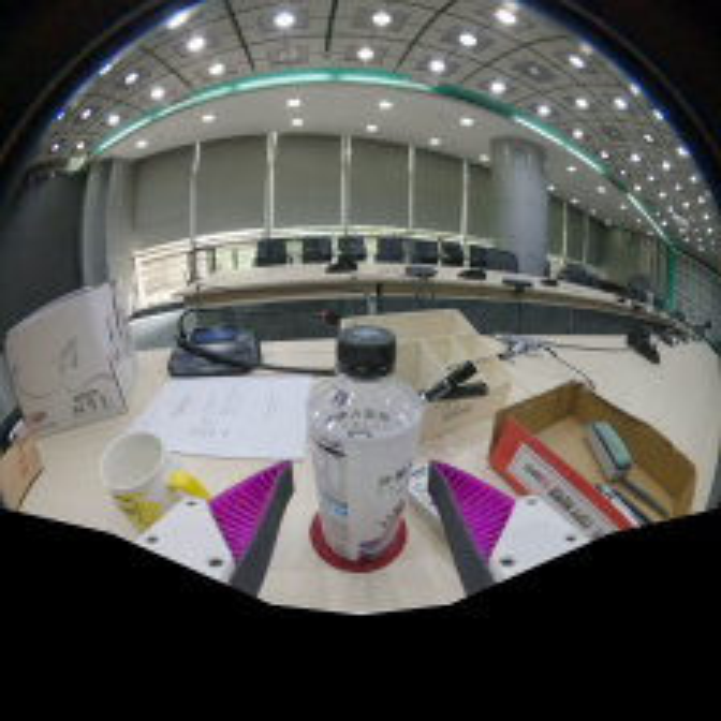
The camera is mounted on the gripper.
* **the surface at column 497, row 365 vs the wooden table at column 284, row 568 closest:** the wooden table at column 284, row 568
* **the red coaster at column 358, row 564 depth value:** 19.2 cm
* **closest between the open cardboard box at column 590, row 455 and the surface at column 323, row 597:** the surface at column 323, row 597
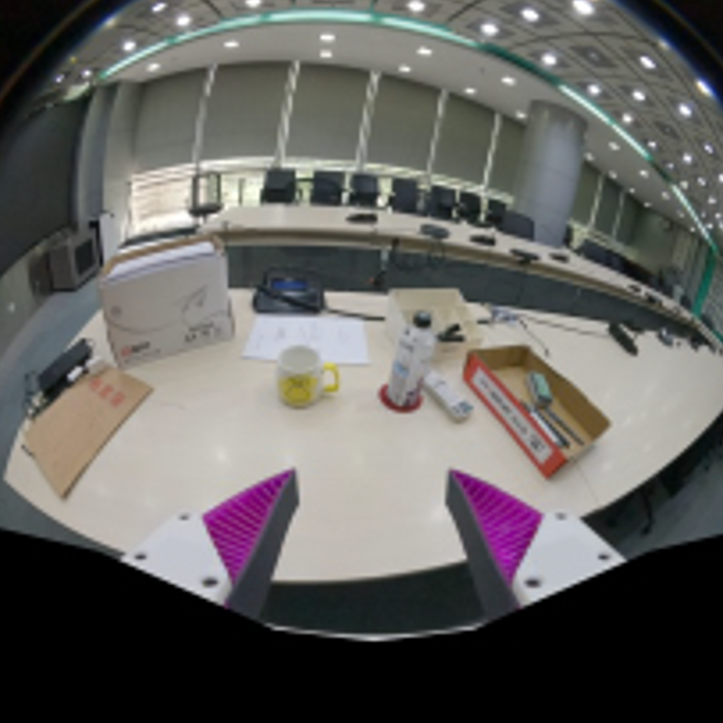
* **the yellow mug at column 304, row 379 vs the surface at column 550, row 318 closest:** the yellow mug at column 304, row 379
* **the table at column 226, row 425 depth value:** 51.8 cm
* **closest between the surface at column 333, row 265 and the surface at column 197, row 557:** the surface at column 197, row 557
